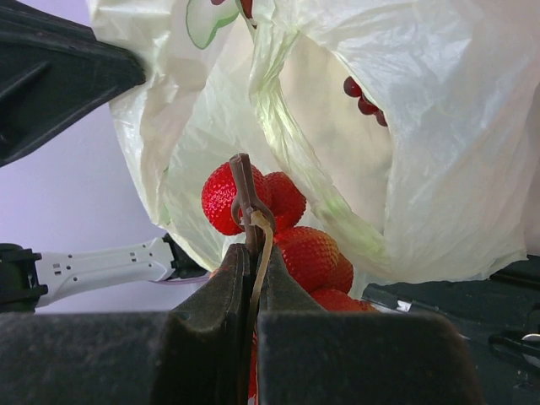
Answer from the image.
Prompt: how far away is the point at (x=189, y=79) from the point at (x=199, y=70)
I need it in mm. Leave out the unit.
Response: 9

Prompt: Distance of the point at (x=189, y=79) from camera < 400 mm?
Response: Yes

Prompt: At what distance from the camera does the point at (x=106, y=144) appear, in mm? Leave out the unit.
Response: 790

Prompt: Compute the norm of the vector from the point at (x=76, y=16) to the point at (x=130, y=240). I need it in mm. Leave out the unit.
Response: 532

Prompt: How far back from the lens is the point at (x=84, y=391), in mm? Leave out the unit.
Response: 29

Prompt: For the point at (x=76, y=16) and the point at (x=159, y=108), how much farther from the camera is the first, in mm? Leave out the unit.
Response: 574

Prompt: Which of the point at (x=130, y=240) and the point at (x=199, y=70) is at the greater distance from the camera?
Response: point at (x=130, y=240)

